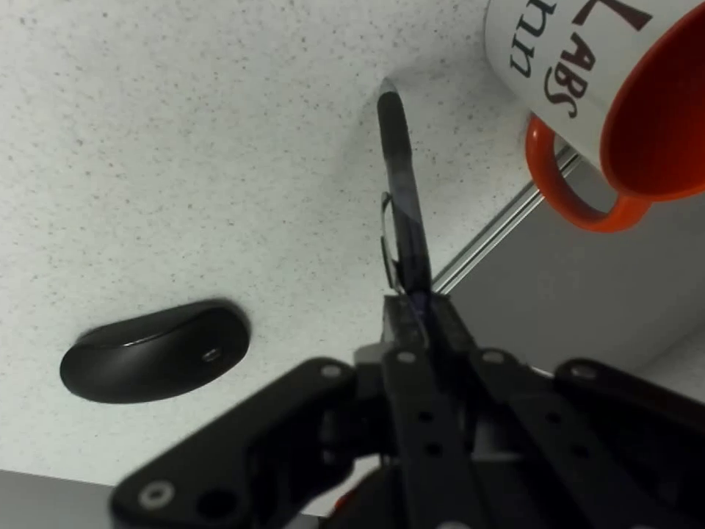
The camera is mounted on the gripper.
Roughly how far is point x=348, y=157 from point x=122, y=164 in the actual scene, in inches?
4.4

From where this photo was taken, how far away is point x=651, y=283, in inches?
15.3

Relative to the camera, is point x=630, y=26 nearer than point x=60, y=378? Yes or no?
Yes

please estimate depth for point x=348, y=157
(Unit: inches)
11.1

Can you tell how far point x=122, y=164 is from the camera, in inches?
10.0

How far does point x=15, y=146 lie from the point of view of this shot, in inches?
9.2

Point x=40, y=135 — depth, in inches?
9.2

